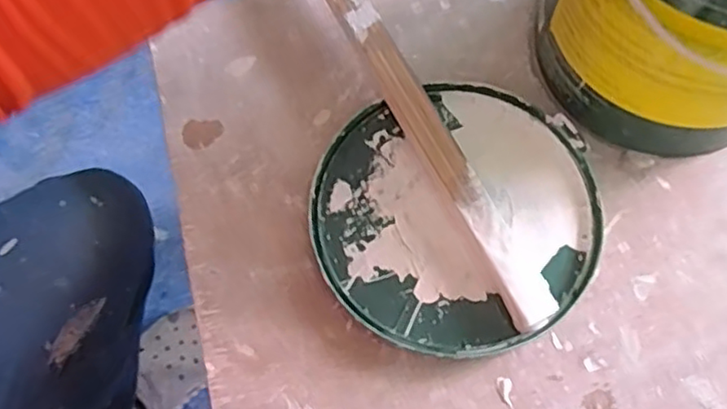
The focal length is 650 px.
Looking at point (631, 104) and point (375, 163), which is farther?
point (375, 163)

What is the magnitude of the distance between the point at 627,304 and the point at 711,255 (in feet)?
0.20

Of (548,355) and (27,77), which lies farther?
(548,355)

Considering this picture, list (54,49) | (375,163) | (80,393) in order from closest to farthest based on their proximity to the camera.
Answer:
(54,49)
(375,163)
(80,393)

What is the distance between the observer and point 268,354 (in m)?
0.38

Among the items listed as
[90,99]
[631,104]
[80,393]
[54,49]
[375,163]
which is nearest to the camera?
[54,49]

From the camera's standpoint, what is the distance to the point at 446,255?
15.07 inches

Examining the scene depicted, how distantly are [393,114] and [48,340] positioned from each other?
0.28 metres

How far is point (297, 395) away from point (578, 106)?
0.24 m

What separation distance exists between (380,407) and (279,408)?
0.06 m

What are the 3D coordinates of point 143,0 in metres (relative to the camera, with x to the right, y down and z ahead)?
(-0.095, -0.088, 0.282)

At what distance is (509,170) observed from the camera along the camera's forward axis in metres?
0.40

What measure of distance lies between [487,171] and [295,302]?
142 mm

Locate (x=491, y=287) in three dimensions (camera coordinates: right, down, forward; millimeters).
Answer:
(74, 48, 375)

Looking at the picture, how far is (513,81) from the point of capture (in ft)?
1.42

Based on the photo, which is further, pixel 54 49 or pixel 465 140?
pixel 465 140

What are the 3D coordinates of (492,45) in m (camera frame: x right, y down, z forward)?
(0.087, -0.107, 0.436)

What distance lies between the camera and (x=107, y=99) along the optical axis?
994 millimetres

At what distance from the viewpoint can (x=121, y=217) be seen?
0.48m

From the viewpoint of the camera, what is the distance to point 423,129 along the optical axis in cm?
39.0

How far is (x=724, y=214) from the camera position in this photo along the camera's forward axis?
0.40m

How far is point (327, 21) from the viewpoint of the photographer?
45.1 centimetres

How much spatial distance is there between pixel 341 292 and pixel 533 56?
0.20 metres
